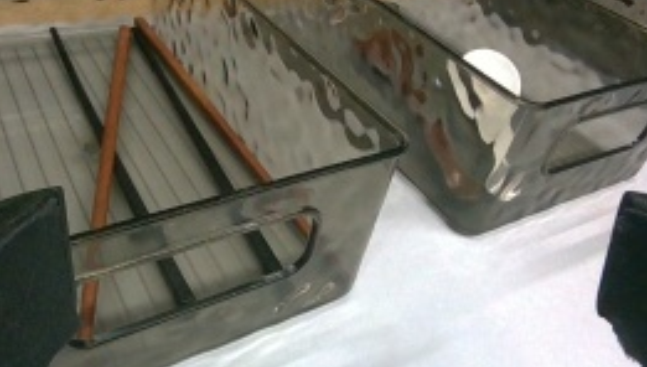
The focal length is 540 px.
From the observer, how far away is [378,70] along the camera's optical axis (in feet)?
0.955

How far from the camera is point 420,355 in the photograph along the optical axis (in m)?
0.211

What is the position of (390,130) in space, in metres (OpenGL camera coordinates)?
(0.023, 0.019, -0.190)

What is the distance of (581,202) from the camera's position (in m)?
0.311

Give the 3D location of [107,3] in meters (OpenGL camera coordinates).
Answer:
(-0.144, 0.120, -0.350)

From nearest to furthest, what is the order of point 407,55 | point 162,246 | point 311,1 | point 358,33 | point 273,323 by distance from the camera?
point 162,246 < point 273,323 < point 407,55 < point 358,33 < point 311,1

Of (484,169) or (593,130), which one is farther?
(593,130)

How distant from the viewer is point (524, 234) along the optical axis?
0.280 meters

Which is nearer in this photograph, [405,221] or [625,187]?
[405,221]

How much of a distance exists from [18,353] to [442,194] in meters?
0.230

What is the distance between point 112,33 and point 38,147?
12.8 centimetres

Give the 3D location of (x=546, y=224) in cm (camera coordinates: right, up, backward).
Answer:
(11.6, -2.1, -28.9)

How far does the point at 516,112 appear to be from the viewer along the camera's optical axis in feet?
0.737

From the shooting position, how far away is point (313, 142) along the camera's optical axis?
0.763 ft

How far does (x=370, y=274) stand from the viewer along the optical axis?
0.239 metres

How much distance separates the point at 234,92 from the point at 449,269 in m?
0.141

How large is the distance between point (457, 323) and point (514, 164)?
0.241 ft

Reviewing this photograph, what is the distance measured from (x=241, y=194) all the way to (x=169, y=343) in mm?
64

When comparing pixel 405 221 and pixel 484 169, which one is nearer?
pixel 484 169

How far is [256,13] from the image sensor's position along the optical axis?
0.247 m

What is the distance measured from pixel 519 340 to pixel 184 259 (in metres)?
0.142

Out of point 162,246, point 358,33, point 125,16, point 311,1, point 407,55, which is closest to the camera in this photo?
point 162,246

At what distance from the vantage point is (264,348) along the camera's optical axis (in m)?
0.199
